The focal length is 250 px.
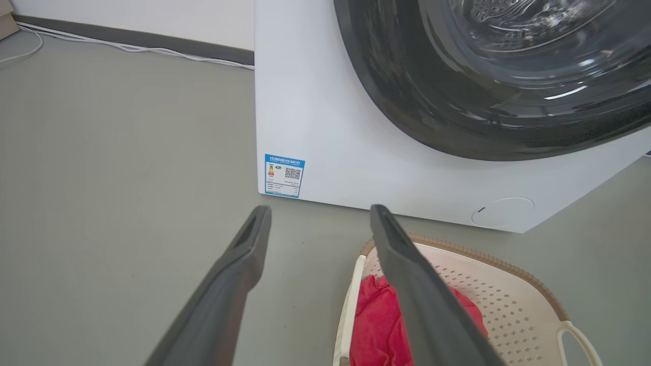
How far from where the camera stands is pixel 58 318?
0.327 meters

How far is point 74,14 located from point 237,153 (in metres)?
0.822

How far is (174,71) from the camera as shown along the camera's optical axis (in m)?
0.749

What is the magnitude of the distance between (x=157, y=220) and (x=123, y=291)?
0.122 meters

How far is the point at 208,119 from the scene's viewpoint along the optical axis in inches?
24.81

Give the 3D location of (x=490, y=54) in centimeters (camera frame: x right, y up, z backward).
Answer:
(18.6, 13.8, -26.8)

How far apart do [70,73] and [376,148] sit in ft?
2.914

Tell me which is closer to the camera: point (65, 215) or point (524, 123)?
point (524, 123)

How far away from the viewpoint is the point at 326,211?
50.6 cm

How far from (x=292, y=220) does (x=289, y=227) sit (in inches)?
0.59

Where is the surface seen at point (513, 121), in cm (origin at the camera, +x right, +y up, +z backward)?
(23.2, 6.8, -29.4)

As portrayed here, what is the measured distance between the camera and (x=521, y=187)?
414 millimetres

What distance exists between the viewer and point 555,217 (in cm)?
60.9

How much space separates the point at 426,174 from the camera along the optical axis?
0.403m

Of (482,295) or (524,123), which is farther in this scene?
(482,295)

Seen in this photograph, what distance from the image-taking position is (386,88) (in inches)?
10.53

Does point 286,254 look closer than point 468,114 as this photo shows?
No

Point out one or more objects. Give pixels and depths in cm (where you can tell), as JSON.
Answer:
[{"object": "blue-edged label", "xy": [284, 176], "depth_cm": 43.2}, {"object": "white washing machine", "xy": [356, 127], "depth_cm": 33.8}, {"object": "pale cable", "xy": [127, 46]}]
